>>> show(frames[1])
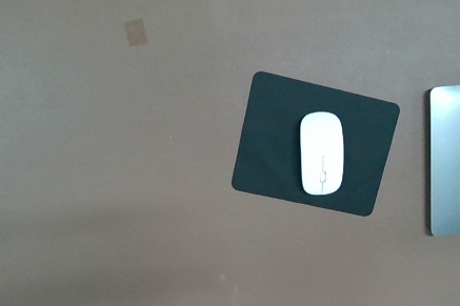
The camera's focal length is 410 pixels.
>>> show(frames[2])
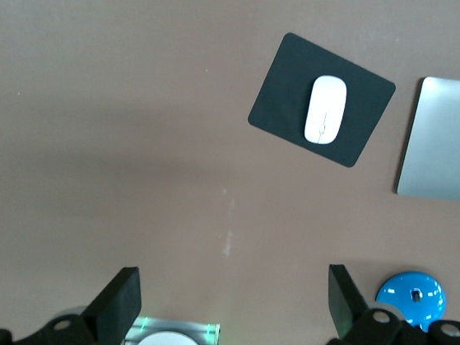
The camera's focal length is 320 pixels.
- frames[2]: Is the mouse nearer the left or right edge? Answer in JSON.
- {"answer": "right"}
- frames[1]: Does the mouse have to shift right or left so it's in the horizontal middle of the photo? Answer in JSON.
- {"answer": "left"}
